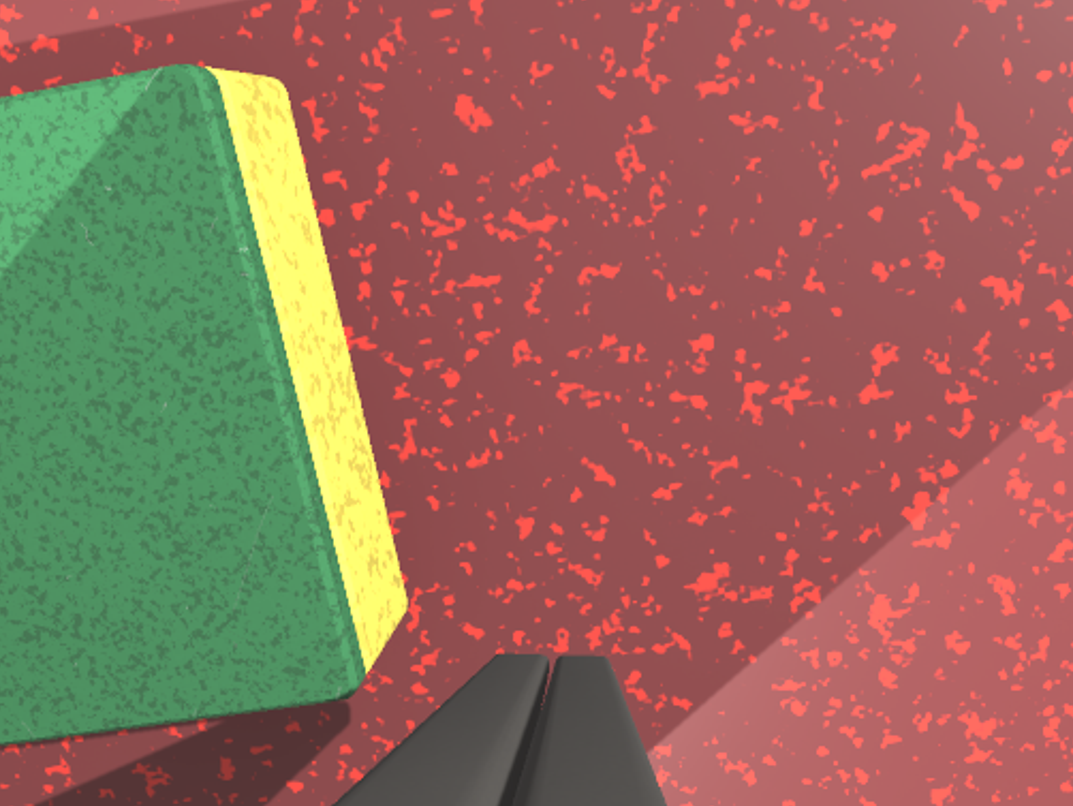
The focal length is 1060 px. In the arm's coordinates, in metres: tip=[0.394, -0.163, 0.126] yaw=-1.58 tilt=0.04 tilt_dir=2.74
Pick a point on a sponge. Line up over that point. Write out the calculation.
Sponge: at (157, 415)
Going straight down, the gripper lands at: (592, 522)
Offset right in the picture ≈ -0.061 m
Offset up in the picture ≈ 0.026 m
Picture right, in the arm's axes = (cos(yaw), sin(yaw)) = (cos(-1.58), sin(-1.58)) = (-0.009, -1.000)
Picture up, in the arm's axes = (-sin(yaw), cos(yaw)) = (1.000, -0.009)
Move = offset right × picture right + offset up × picture up = -0.061 × (-0.009, -1.000) + 0.026 × (1.000, -0.009) = (0.027, 0.061) m
Target = tip + move = (0.394, -0.163) + (0.027, 0.061) = (0.421, -0.102) m
Distance to move = √(0.027² + 0.061²) = 0.067 m
Lined up before the move (within 0.02 m)? 0.067 ≥ 0.02, so no
